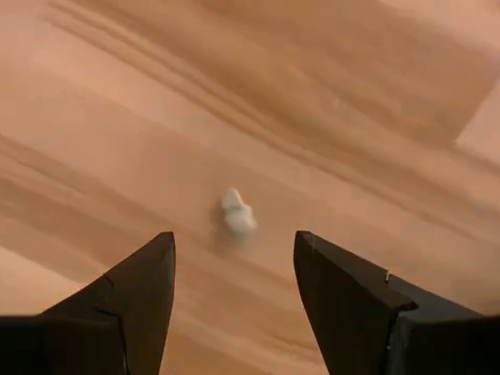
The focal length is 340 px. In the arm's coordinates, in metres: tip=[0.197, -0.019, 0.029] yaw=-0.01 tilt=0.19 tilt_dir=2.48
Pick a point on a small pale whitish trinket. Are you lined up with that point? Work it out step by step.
Small pale whitish trinket: at (239, 217)
Going straight down, the gripper lands at: (245, 210)
Error right in the picture ≈ -0.003 m
Error up in the picture ≈ -0.003 m
Picture right, in the arm's axes = (cos(yaw), sin(yaw)) = (cos(-0.01), sin(-0.01)) = (1.000, -0.010)
Picture up, in the arm's axes = (-sin(yaw), cos(yaw)) = (0.010, 1.000)
Move = error right × picture right + error up × picture up = -0.003 × (1.000, -0.010) + (-0.003) × (0.010, 1.000) = (-0.003, -0.003) m
Goal = tip + move = (0.197, -0.019) + (-0.003, -0.003) = (0.194, -0.022) m
Distance to move = √((-0.003)² + (-0.003)²) = 0.004 m
Lined up (within 0.02 m)? 0.004 < 0.02, so yes
